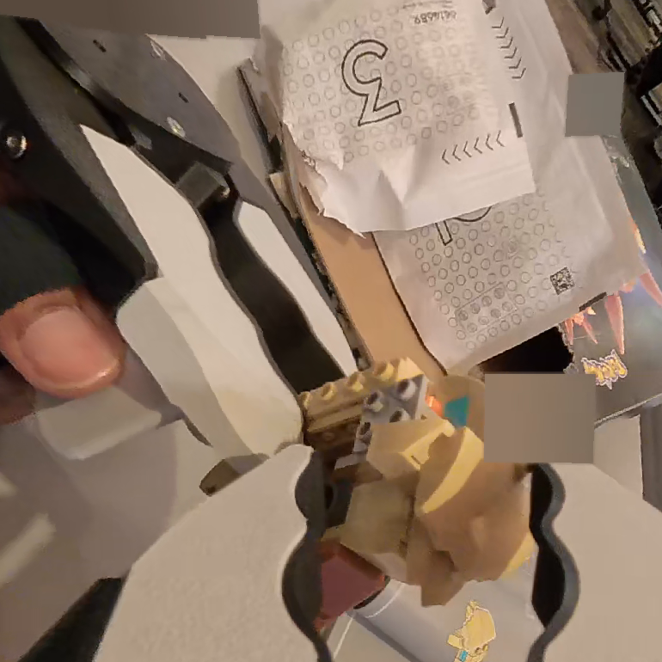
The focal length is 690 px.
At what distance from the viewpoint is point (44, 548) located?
0.25 m

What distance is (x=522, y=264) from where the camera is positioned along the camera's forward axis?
0.39 m

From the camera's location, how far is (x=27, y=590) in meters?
0.24

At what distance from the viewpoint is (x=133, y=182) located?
177mm

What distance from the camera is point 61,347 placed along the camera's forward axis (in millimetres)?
163

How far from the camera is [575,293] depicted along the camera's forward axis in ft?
1.22

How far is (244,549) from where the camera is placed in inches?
3.75
